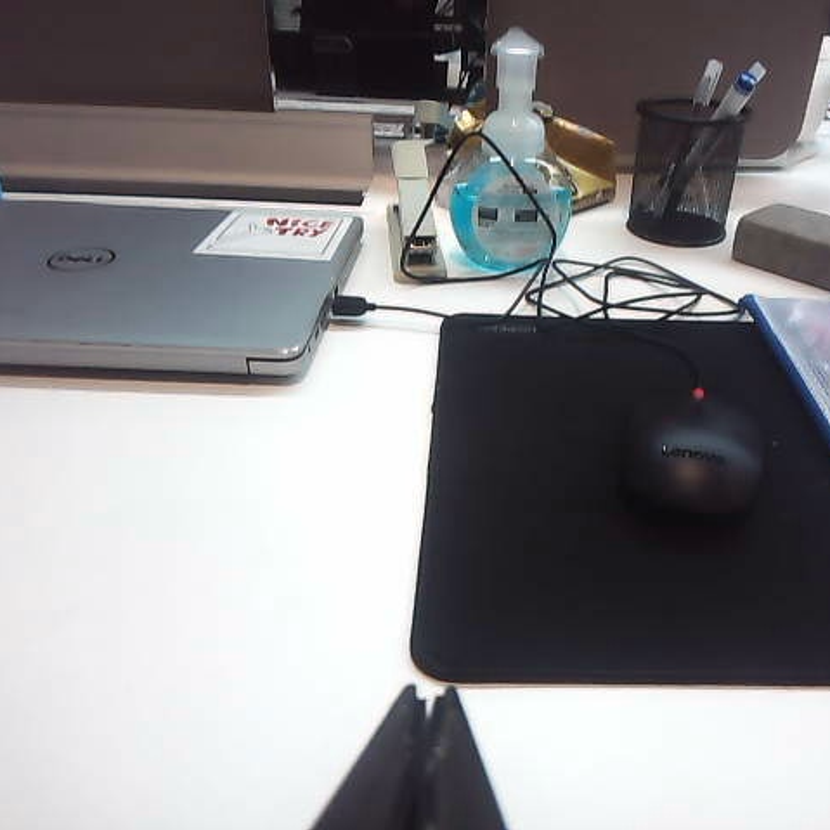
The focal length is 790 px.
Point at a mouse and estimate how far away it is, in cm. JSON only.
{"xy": [693, 449], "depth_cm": 33.8}
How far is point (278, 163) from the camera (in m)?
0.75
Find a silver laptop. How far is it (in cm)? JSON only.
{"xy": [51, 285], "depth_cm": 47.2}
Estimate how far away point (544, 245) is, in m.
0.57
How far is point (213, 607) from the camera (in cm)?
29.2
